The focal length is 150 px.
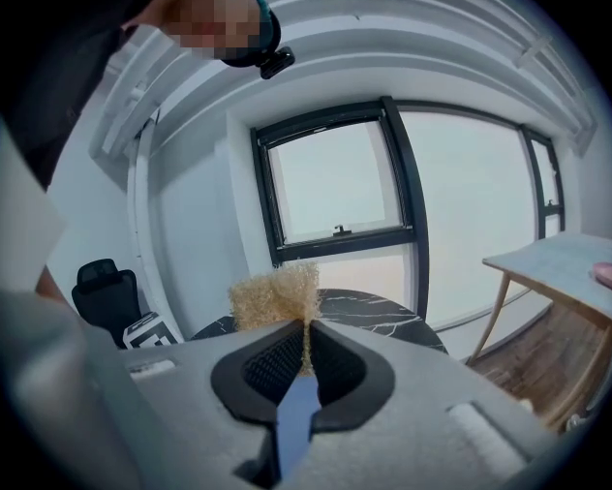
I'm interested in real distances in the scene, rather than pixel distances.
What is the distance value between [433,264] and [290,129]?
4.230ft

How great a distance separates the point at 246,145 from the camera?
2.534 feet

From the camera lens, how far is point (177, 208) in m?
0.74

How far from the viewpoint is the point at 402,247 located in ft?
2.69

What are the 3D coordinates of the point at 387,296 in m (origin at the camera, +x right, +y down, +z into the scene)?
(0.561, 0.357, 0.892)

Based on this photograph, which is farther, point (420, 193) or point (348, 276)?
point (348, 276)

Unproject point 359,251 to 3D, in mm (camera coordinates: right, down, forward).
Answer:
(339, 40, 885)

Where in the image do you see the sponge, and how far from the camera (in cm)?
(275,296), 10.8 cm

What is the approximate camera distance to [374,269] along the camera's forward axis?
88.4cm

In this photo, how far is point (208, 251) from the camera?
725 millimetres

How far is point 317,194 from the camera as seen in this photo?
91.7 cm

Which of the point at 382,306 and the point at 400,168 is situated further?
the point at 400,168

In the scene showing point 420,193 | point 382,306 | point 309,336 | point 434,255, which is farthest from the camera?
point 434,255

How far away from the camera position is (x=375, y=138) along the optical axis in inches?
30.17

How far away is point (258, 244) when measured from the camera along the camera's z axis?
801 millimetres

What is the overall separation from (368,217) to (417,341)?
0.75 metres

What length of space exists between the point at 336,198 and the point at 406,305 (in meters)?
0.90

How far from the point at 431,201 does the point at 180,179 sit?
62.74 inches
